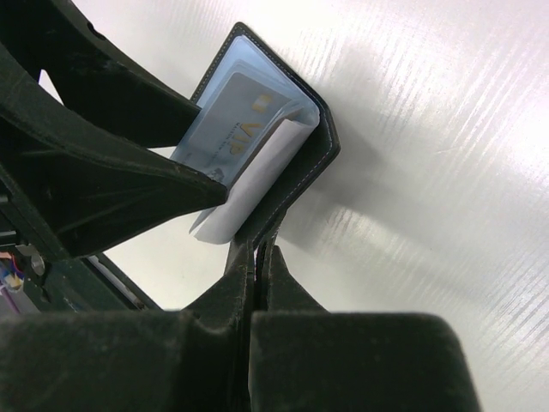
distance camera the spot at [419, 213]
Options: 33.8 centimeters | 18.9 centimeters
18.9 centimeters
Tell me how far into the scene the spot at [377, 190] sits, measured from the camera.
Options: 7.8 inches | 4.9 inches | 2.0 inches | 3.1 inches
7.8 inches
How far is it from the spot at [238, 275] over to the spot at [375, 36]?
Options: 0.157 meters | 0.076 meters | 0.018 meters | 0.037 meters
0.157 meters
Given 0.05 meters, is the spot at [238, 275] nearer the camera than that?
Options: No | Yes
No
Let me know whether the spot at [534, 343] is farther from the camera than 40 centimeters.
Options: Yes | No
No
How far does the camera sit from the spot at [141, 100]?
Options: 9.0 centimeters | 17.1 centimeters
17.1 centimeters
